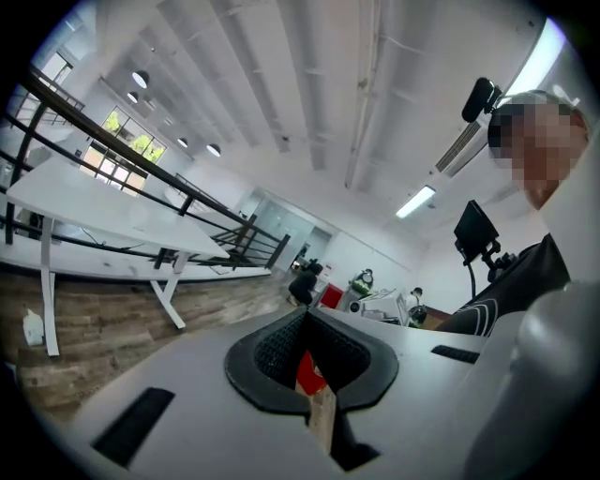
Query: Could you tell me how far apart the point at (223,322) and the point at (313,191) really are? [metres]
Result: approx 4.548 metres
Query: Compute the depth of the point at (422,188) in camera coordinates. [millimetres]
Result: Somewhere near 2068 millimetres.
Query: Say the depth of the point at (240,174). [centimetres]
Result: I'd estimate 552.9 centimetres.
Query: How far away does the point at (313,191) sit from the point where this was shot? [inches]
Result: The depth is 191.3 inches.
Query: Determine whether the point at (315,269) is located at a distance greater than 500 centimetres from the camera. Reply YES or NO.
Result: NO
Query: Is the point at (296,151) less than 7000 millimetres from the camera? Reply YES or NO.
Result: YES
